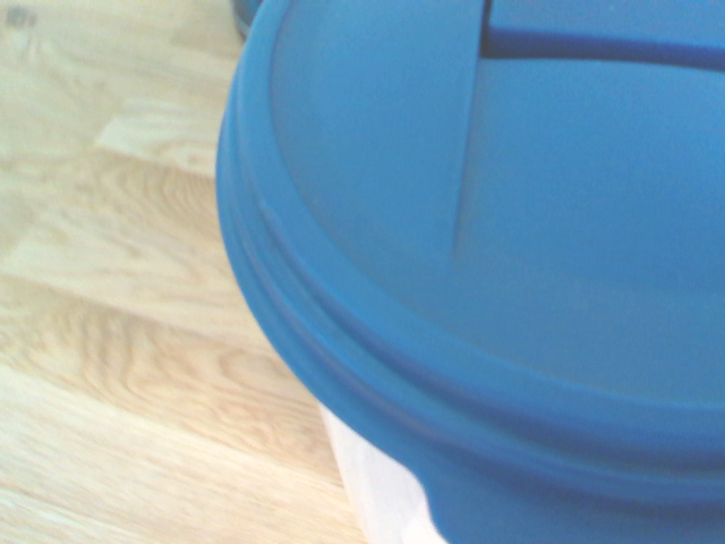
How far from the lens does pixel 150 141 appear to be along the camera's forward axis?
418 mm

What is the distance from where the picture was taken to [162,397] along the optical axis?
1.093ft

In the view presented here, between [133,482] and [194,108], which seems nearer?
[133,482]

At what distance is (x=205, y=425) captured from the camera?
1.069 ft

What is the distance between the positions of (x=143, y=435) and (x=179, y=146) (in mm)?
178

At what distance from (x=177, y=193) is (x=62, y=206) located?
6.4 centimetres

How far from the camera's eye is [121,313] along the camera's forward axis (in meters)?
0.357

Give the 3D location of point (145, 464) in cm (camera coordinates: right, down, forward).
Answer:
(-10.0, 9.1, 31.7)

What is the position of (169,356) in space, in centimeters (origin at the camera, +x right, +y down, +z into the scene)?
(-9.7, 4.5, 34.4)

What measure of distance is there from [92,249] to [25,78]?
0.150 m

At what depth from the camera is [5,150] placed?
1.367ft

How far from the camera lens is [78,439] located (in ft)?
1.062

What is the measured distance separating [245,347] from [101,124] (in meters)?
0.182

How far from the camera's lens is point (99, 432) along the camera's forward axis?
1.066ft

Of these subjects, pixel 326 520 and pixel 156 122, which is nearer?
pixel 326 520

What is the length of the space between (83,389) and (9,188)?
14.1cm

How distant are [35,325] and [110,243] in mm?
58

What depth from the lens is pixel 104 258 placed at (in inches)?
14.74

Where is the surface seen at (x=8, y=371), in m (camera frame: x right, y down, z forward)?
(-0.175, 0.052, 0.342)

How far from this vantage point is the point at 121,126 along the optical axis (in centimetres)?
42.5
